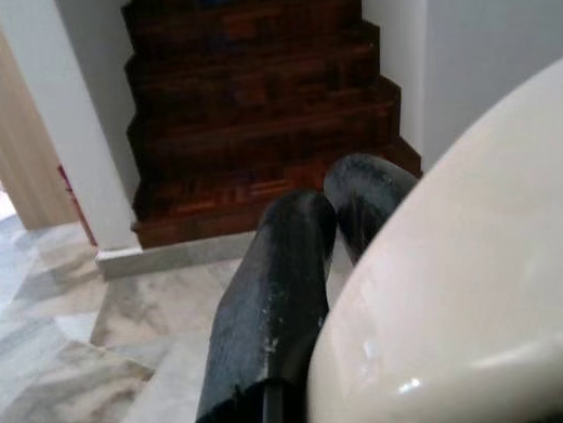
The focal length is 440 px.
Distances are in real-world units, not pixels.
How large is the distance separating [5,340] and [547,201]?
142.6 centimetres

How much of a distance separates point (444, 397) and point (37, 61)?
1.220 m

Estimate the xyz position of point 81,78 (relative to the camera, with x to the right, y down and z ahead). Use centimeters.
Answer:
(-48.5, -32.2, 108.5)

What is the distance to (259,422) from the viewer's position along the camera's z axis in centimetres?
8.9

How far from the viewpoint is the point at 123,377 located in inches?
40.31

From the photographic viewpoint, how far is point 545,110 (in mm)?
73

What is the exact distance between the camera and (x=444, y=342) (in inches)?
2.64

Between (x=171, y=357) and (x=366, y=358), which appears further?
(x=171, y=357)

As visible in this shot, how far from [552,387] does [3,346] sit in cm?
140.5

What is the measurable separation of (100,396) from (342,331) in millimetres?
1067

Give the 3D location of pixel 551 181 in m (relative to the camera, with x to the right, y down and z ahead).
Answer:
(0.042, -0.005, 0.067)

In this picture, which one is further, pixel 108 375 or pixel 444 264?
pixel 108 375

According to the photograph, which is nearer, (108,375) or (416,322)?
(416,322)

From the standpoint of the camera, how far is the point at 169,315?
1.189 m

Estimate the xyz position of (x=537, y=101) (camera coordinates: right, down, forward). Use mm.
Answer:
(45, -19, 75)

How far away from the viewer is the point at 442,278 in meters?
0.074

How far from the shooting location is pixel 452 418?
65 mm

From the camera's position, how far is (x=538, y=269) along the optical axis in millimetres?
62

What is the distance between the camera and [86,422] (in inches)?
36.90

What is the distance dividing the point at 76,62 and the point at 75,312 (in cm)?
68.0
